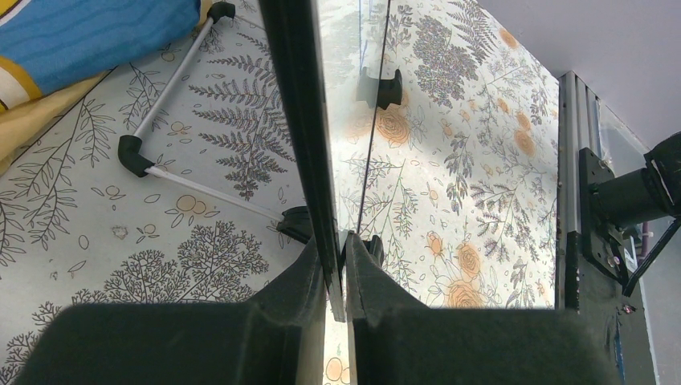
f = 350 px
Operator: So which is further, the surface at (226, 171) or the surface at (646, 91)?
Robot: the surface at (646, 91)
Operator: Report the depth value at the surface at (206, 202). (Unit: centimeters) Round it.
Robot: ~21 cm
Operator: Check whether the distance from the camera to the surface at (158, 107) is below 9 cm. Reply YES or NO.
Robot: NO
Operator: Given the surface at (526, 253) and the surface at (158, 247), return the one closer to the camera.
Robot: the surface at (158, 247)
Operator: Does the surface at (644, 271) lie beyond 100 cm of the camera? Reply YES or NO.
Robot: NO
